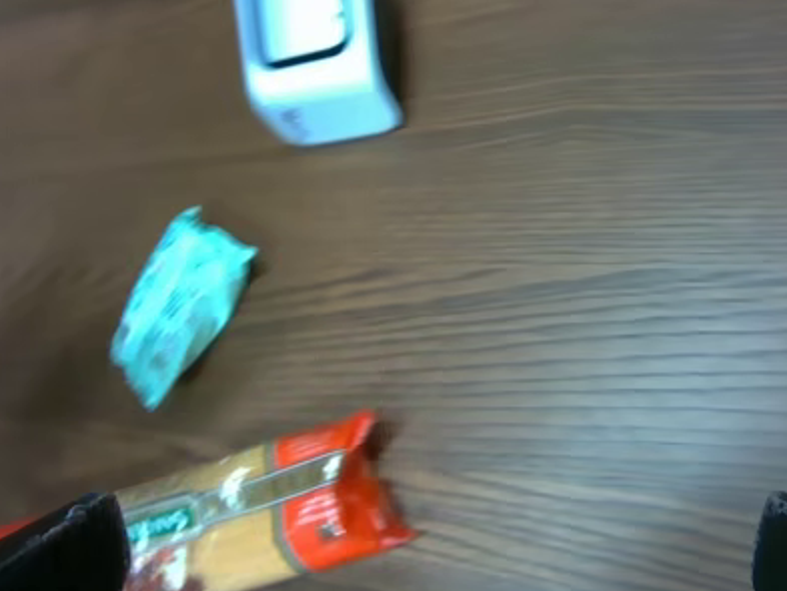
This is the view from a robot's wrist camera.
Operator: Looking at this frame, how far are the fingertips from the teal packet at (191, 283)?
Robot: 38.9 centimeters
